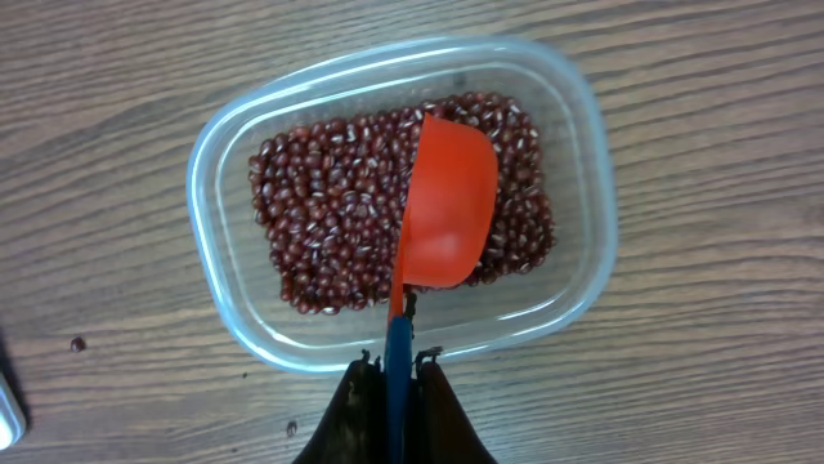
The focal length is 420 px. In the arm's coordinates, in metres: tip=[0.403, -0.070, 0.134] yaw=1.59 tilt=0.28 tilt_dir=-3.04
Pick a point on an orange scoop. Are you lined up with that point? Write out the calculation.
Orange scoop: pixel (453, 182)
Going straight down, the gripper lands at: (415, 254)
Error right in the image ~ 0.013 m
Error up in the image ~ 0.044 m
Image right, in the arm's axes = (cos(yaw), sin(yaw)) = (cos(1.59), sin(1.59)) = (-0.019, 1.000)
Image up, in the arm's axes = (-sin(yaw), cos(yaw)) = (-1.000, -0.019)
Move = error right * image right + error up * image up = 0.013 * (-0.019, 1.000) + 0.044 * (-1.000, -0.019) = (-0.044, 0.012) m
Target = tip + move = (0.403, -0.070) + (-0.044, 0.012) = (0.359, -0.058) m
Distance to move = sqrt((-0.044)**2 + 0.012**2) = 0.046 m
Lined up (within 0.02 m)? 0.046 >= 0.02, so no
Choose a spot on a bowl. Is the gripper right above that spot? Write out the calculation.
Bowl: pixel (402, 70)
Going straight down, the gripper lands at: (415, 254)
Error right in the image ~ -0.005 m
Error up in the image ~ 0.083 m
Image right, in the arm's axes = (cos(yaw), sin(yaw)) = (cos(1.59), sin(1.59)) = (-0.019, 1.000)
Image up, in the arm's axes = (-sin(yaw), cos(yaw)) = (-1.000, -0.019)
Move = error right * image right + error up * image up = -0.005 * (-0.019, 1.000) + 0.083 * (-1.000, -0.019) = (-0.083, -0.007) m
Target = tip + move = (0.403, -0.070) + (-0.083, -0.007) = (0.320, -0.077) m
Distance to move = sqrt((-0.083)**2 + (-0.007)**2) = 0.083 m
Lined up (within 0.02 m)? 0.083 >= 0.02, so no
